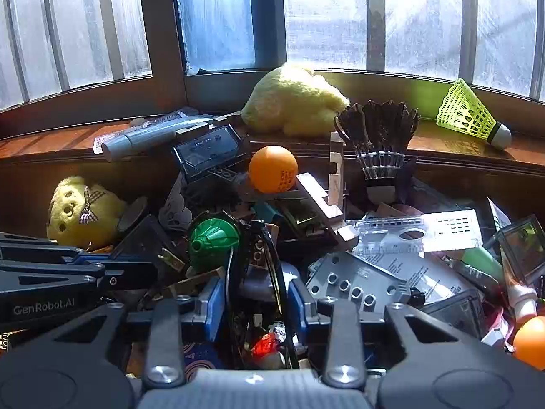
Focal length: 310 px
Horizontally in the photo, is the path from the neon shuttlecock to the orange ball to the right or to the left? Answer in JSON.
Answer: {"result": "left"}
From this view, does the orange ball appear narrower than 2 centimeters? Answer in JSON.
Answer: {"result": false}
